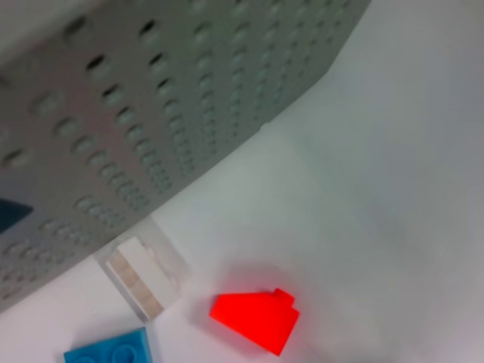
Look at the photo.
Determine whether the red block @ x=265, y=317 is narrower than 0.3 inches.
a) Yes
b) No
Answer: b
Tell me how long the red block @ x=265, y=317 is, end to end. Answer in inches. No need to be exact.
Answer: 1 inch
